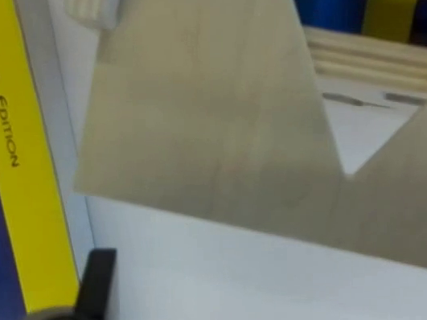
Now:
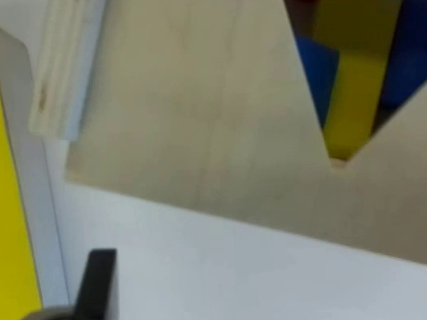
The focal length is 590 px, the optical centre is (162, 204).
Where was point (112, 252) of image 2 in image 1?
on the gripper
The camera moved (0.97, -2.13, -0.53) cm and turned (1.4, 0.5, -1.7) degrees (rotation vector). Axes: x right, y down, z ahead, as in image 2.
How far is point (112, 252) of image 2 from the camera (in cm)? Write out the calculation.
Same point in image 1: it moves with the camera, so can't triangulate
Estimated depth ≈ 15.2 cm
